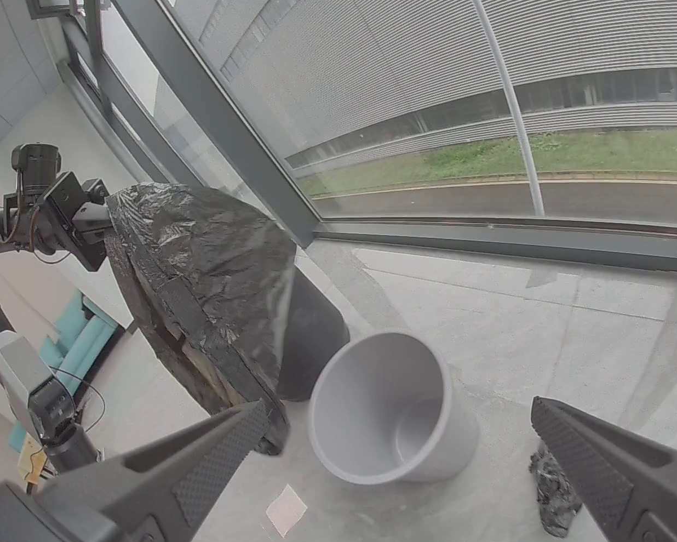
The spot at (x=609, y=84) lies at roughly 27.1 cm from the camera.
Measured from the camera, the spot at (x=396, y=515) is 42.2 cm away.
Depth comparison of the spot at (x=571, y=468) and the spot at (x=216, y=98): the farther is the spot at (x=216, y=98).
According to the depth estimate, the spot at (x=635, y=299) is 37.5 cm from the camera.
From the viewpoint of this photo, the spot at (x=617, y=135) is 31.8 cm away.
